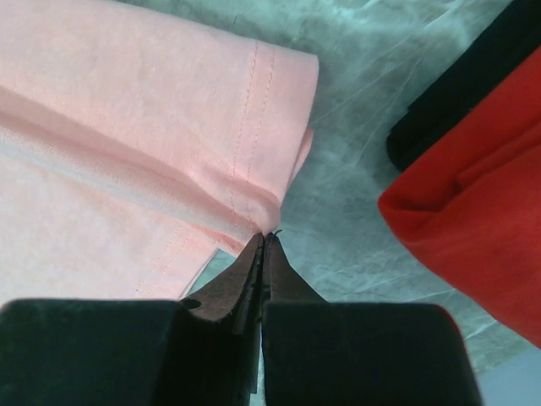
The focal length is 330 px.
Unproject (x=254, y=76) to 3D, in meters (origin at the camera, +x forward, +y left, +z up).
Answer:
(0.134, 0.009, 0.051)

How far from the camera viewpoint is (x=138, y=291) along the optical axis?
7.87 inches

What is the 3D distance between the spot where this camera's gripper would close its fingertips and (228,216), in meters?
0.023

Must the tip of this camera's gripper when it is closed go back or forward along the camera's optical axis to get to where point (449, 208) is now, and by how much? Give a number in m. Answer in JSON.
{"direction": "back", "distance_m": 0.044}

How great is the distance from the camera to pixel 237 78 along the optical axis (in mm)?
135

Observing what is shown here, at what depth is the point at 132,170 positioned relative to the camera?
15.2cm

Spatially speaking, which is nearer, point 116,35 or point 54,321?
point 54,321

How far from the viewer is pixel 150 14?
4.86 inches

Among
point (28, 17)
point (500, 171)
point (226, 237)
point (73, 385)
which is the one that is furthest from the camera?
point (226, 237)

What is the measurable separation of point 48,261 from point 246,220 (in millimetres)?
119

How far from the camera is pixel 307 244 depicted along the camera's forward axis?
192 millimetres

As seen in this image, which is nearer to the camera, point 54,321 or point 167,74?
point 54,321

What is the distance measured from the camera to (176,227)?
0.177 metres

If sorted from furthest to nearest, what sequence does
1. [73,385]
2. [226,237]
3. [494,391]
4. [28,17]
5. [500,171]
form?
[494,391] → [226,237] → [28,17] → [500,171] → [73,385]

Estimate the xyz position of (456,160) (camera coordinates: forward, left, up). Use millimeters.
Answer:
(114, -62, 14)

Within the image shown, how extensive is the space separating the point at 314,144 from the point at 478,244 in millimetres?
81

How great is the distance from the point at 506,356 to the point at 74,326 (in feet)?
1.115

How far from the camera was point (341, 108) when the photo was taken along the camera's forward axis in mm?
150

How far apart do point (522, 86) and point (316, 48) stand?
7.5 centimetres

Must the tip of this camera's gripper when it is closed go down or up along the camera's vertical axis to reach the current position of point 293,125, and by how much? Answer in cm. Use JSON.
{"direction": "up", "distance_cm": 5.1}

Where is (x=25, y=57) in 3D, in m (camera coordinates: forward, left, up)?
(0.130, 0.100, 0.057)

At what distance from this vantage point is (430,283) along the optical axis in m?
0.217

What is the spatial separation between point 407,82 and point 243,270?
0.358 feet

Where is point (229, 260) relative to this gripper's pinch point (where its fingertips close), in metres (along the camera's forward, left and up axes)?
(0.043, 0.022, -0.016)

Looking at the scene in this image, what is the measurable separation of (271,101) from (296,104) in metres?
0.010

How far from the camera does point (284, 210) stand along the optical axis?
0.178 meters

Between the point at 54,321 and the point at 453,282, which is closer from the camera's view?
the point at 54,321
